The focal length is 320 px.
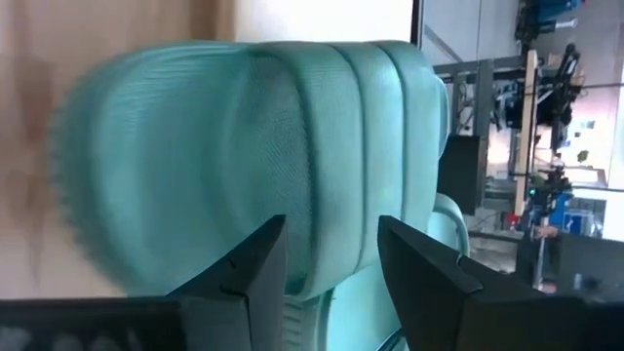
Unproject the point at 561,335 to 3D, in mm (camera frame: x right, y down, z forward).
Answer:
(30, 20, 38)

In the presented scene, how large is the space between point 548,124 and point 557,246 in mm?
1012

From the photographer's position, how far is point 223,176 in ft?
0.381

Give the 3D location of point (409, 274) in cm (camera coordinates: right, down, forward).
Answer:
(2.5, 2.6, 8.0)

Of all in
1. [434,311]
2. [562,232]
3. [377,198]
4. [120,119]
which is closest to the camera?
[434,311]

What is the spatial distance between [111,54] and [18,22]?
2.9cm

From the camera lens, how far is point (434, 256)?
72 millimetres

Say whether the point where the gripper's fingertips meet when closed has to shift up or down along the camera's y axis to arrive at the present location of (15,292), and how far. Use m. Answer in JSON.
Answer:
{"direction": "down", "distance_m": 0.026}

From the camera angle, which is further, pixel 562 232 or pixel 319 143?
pixel 562 232

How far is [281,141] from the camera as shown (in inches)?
4.18

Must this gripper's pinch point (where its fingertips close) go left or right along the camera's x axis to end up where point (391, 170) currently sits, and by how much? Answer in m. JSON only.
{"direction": "right", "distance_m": 0.022}

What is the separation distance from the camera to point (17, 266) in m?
0.116

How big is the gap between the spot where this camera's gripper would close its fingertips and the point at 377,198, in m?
0.024

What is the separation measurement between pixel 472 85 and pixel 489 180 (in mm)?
861

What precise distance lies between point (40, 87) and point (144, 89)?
0.050 metres

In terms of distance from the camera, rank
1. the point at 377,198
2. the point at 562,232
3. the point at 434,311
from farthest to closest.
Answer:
1. the point at 562,232
2. the point at 377,198
3. the point at 434,311

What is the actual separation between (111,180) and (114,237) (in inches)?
0.73

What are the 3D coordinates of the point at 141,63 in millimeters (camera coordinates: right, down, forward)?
(-54, -34, 100)

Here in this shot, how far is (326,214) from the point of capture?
0.109 m

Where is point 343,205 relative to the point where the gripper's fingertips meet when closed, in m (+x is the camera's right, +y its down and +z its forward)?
(0.001, -0.007, 0.005)

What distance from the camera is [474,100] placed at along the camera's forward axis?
2.727 meters

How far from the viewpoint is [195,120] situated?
112mm

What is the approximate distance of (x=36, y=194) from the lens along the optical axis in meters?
0.119

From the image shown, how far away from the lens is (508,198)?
2.678 metres

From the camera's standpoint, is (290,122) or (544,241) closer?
(290,122)

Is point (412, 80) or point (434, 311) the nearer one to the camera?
point (434, 311)

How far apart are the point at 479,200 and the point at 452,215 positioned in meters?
2.472
